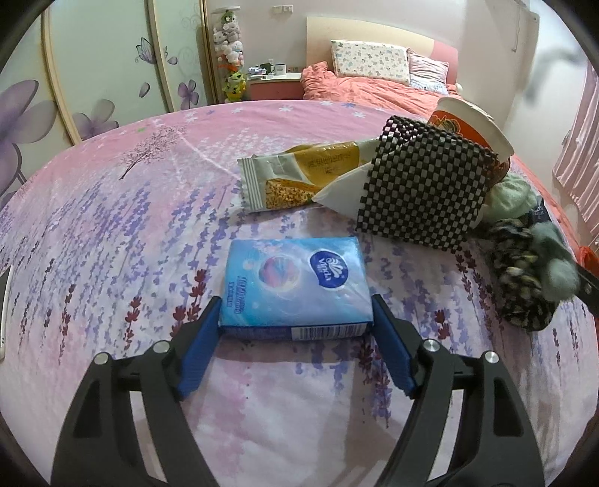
The pink lavender-print cloth located at [112, 240] sits 152mm from the camera.
In camera coordinates, the blue tissue pack located at [294, 290] has a depth of 117mm.
For the blue tissue pack located at [294, 290], the width is 78mm.
